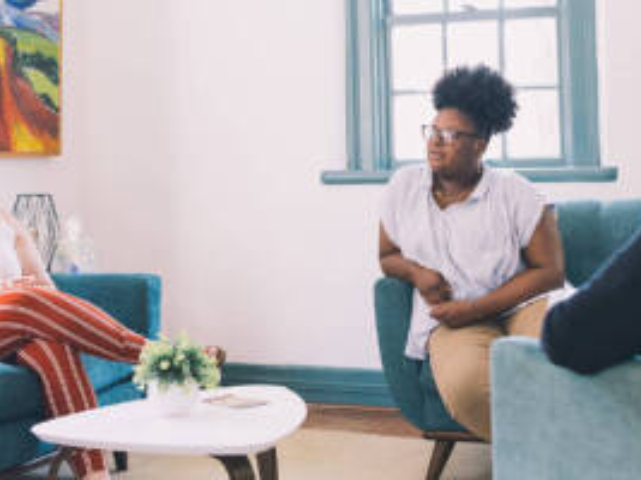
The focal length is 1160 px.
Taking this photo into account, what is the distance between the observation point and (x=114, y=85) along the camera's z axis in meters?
5.07

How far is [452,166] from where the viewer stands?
11.2 feet

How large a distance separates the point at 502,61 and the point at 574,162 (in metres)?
0.51

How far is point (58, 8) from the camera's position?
481 centimetres

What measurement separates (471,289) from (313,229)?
154cm

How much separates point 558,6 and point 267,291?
1.65 metres

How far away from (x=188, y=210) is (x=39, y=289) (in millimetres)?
1765

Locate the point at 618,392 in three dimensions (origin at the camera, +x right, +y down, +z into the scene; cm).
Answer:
(45, 23, 178)

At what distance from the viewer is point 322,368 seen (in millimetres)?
4832

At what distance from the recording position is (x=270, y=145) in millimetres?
4855

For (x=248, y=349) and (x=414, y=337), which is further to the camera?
(x=248, y=349)

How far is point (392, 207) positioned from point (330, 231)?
129 cm

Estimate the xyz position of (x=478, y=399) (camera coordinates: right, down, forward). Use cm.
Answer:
(40, 41, 297)

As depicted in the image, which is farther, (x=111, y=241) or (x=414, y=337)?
(x=111, y=241)

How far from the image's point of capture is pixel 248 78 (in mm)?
4881

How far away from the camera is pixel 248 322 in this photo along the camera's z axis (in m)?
4.96

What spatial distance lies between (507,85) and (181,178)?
192 cm

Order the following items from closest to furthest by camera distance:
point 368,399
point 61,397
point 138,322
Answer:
1. point 61,397
2. point 138,322
3. point 368,399

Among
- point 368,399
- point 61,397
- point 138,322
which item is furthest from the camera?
point 368,399

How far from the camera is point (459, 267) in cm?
338

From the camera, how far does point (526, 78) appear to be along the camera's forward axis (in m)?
4.69

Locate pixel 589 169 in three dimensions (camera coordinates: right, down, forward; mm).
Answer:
(1002, -265, 4382)

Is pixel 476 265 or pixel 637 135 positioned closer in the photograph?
pixel 476 265
